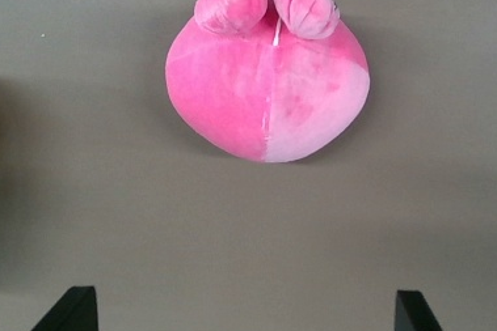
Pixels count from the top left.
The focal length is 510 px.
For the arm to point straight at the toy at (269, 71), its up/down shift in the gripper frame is 0.069m up.
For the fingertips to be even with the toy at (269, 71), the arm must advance 0.258m.
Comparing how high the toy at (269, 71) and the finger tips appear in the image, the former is higher.
